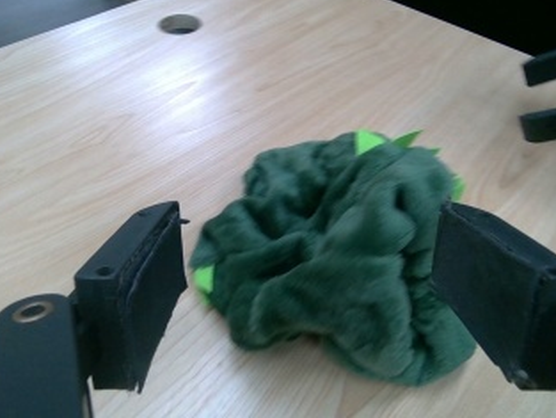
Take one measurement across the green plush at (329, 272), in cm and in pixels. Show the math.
Physical size ≈ 12.6 cm
Opposite edges: (318, 141), (337, 354)
Apparent size = sqrt((337 - 318)^2 + (354 - 141)^2) = 214 px
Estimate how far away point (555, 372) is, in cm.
6.9
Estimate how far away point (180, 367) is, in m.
0.210
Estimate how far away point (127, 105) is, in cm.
34.9
